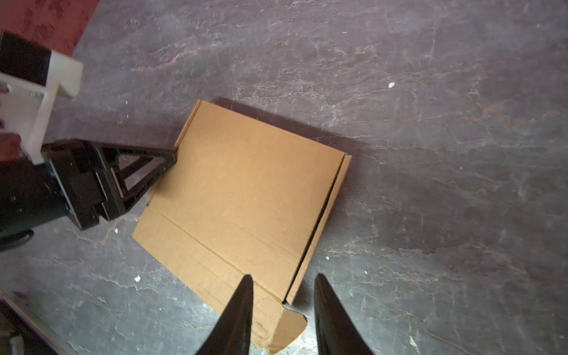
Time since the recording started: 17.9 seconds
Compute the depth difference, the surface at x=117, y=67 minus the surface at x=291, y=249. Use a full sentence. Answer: The distance from the camera to the surface at x=117, y=67 exceeds that to the surface at x=291, y=249 by 21.0 centimetres.
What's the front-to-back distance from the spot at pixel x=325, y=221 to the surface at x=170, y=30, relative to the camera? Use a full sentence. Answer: With the spot at pixel x=325, y=221 set to zero depth, the surface at x=170, y=30 sits at 19.3 centimetres.
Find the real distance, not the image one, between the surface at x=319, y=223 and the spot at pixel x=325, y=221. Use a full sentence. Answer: The actual distance between the surface at x=319, y=223 and the spot at pixel x=325, y=221 is close to 0.6 centimetres.
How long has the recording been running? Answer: The recording has been running for 17.9 seconds.
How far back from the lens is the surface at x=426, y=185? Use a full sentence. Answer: The range from the camera to the surface at x=426, y=185 is 20.4 centimetres.
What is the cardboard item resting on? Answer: A dark grey, marbled surface
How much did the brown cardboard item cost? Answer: Can't tell from the photo
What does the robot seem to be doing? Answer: Folding or handling a cardboard box
